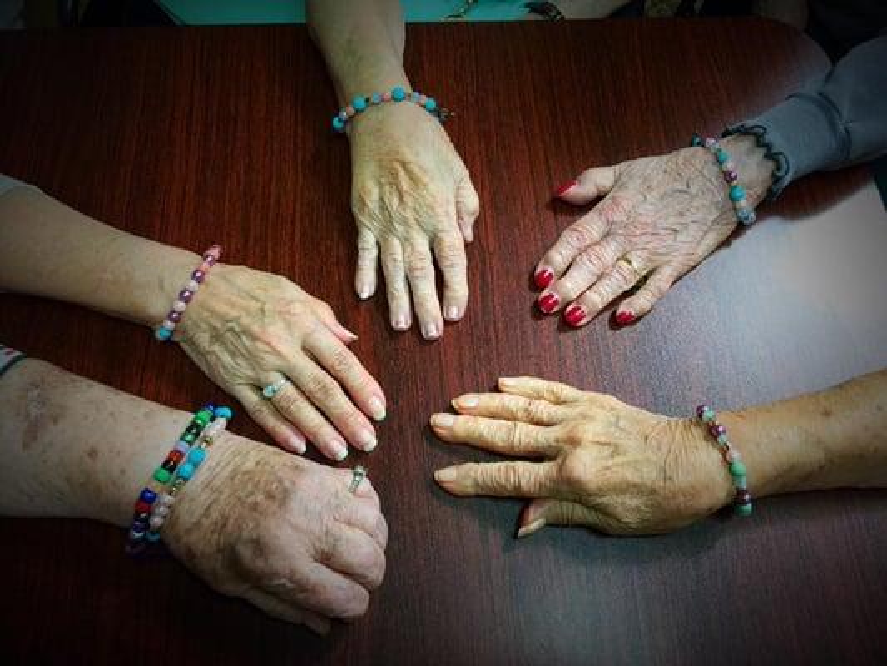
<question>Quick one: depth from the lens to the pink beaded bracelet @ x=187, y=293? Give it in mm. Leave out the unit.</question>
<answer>382</answer>
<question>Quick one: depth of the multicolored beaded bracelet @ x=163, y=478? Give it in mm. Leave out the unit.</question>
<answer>340</answer>
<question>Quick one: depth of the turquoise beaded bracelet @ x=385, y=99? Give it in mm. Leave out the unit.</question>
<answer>433</answer>
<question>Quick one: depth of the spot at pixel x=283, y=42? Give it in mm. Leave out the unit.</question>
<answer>474</answer>
